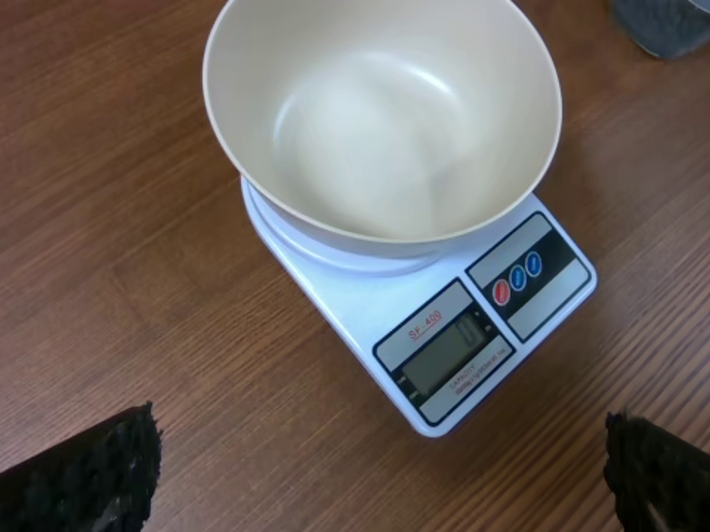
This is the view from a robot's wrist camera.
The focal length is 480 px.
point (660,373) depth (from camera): 29.3 centimeters
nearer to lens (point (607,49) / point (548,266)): point (548,266)
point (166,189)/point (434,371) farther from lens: point (166,189)
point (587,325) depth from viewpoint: 29.9 centimeters
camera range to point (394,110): 28.6 centimeters
